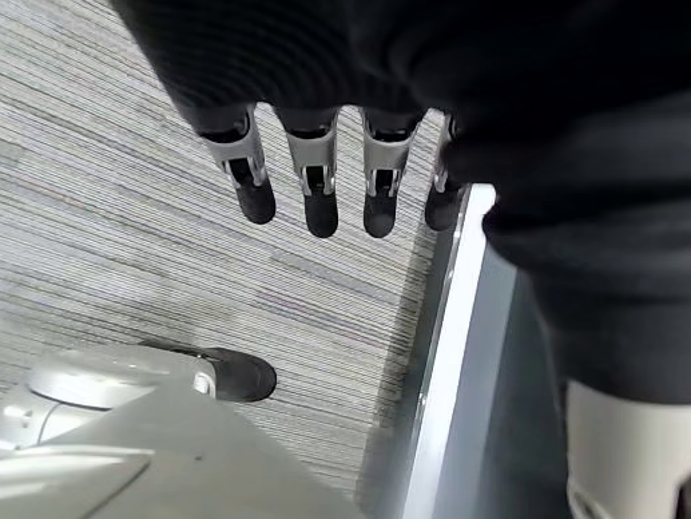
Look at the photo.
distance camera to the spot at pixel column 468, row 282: 51.3 cm.
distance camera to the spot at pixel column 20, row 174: 47.1 cm.
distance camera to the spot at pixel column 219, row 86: 8.5 cm.
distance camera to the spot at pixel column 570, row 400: 7.0 cm.
